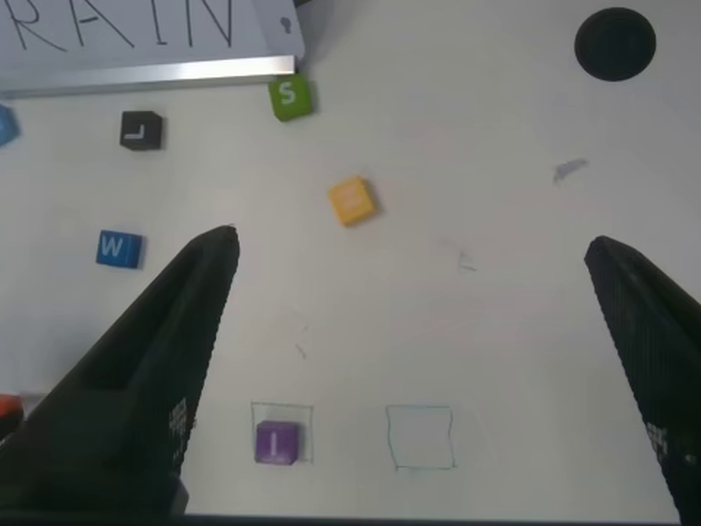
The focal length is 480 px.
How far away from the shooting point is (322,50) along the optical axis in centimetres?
40.2

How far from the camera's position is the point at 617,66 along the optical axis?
0.351 meters

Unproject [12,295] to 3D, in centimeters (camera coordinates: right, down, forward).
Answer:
(-30.6, 3.0, 44.3)

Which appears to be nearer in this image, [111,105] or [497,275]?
[497,275]

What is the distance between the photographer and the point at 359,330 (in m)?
0.375

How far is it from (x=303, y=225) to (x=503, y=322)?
6.93 inches

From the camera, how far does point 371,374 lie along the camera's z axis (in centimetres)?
37.0

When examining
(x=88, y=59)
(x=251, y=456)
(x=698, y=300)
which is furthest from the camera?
(x=88, y=59)

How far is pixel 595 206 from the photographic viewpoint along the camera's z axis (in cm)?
34.7

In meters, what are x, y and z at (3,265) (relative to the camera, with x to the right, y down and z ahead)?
(-0.317, 0.002, 0.448)

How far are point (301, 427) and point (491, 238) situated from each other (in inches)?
8.29

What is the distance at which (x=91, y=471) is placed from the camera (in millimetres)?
69

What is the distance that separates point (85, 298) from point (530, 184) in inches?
15.31

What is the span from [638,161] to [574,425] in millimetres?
203

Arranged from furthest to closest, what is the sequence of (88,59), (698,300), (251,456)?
(88,59)
(251,456)
(698,300)

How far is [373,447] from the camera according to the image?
36.5 cm

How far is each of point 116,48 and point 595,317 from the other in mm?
442

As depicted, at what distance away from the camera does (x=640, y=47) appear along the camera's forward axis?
0.349 meters

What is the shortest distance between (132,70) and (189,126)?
0.067 m

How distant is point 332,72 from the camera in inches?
15.68

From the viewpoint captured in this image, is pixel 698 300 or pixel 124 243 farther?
pixel 124 243

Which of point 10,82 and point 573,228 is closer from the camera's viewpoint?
point 573,228

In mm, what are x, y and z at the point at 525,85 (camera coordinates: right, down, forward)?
(137, -139, 365)
